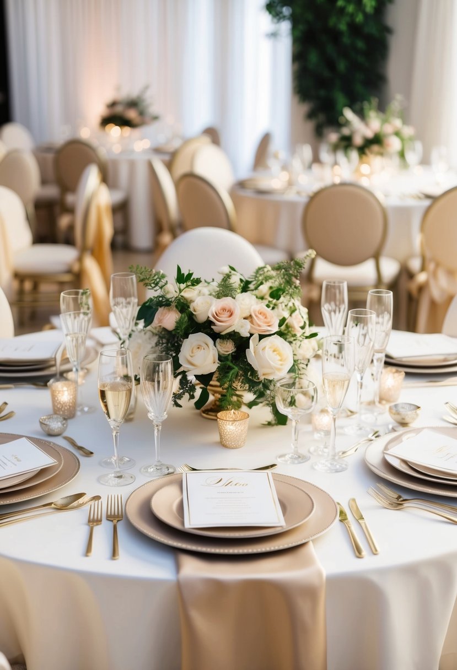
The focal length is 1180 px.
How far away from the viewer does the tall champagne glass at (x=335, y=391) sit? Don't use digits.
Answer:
one hundred ninety centimetres
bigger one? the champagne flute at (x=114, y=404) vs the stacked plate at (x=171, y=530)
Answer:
the stacked plate
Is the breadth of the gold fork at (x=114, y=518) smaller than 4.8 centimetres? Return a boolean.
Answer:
true
